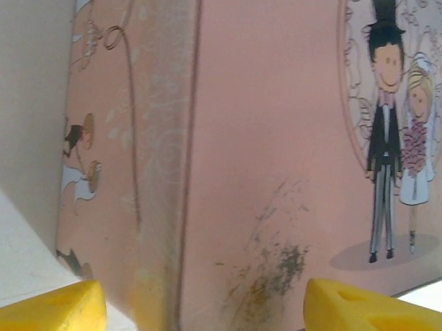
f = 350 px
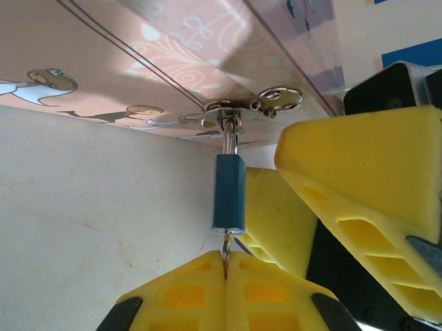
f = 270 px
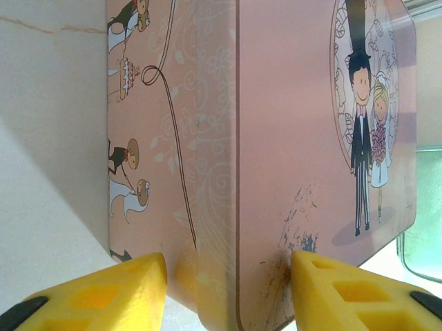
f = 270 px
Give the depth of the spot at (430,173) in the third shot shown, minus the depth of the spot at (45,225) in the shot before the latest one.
38.2 cm

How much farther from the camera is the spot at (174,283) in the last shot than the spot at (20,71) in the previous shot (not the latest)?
2.8 cm

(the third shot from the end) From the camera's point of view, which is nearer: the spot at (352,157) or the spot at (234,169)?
The spot at (234,169)

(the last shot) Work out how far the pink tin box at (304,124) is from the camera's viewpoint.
Roughly 9.6 cm

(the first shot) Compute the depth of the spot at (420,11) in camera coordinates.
Roughly 15.7 cm

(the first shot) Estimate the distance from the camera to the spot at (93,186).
Roughly 10.8 cm

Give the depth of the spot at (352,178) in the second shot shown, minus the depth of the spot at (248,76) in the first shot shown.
-2.1 cm

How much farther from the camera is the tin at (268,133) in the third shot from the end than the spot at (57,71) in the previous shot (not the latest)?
2.5 cm

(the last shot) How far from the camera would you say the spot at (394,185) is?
Roughly 18.6 cm

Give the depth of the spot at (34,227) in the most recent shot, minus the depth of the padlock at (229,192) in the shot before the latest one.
2.4 cm

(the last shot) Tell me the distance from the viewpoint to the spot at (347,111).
Roughly 12.5 cm

